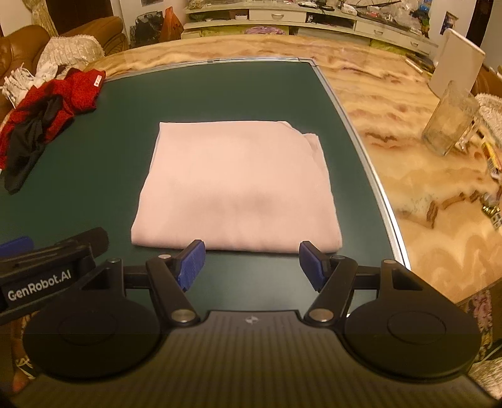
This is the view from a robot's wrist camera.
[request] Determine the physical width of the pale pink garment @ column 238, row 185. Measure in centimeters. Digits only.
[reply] 23.8
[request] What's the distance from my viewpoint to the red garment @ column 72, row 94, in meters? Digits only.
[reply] 0.436
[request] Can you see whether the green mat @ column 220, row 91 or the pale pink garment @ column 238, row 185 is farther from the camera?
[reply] green mat
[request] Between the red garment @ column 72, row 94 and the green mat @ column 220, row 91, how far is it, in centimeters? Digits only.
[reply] 39.6
